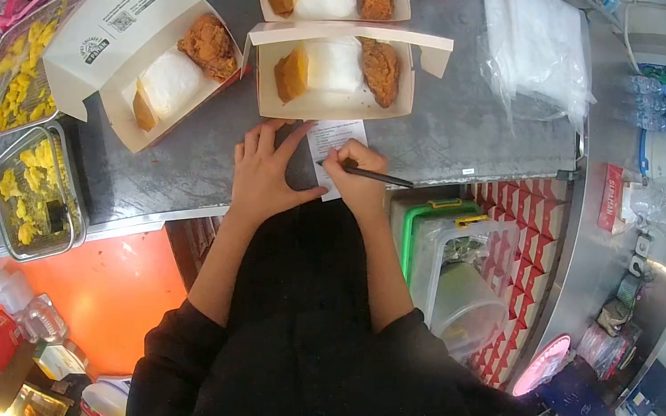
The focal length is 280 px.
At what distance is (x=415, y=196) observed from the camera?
122.5 cm

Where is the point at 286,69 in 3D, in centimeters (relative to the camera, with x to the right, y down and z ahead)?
(-5.6, -17.3, 30.6)

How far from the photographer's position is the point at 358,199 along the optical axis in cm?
34.6

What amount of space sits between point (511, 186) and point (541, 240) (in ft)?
0.76

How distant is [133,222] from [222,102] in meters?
0.23

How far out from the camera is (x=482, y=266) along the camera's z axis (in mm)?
1025

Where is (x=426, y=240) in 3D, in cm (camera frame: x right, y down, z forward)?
(32.5, 11.0, 91.5)

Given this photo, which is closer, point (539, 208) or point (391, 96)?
point (391, 96)

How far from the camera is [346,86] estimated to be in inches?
12.31

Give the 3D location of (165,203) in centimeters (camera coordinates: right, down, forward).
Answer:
(-24.5, -1.0, 35.0)

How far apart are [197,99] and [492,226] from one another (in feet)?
2.94

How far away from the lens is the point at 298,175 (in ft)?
1.18

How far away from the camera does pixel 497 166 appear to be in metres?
0.41

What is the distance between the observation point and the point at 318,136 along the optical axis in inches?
14.22

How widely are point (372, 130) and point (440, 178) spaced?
0.13 meters

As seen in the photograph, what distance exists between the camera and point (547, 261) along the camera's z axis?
2.217ft

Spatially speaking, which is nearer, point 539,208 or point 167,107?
point 167,107

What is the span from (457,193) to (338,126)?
1017 millimetres

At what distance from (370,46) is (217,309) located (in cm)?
36.7

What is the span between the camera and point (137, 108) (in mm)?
284
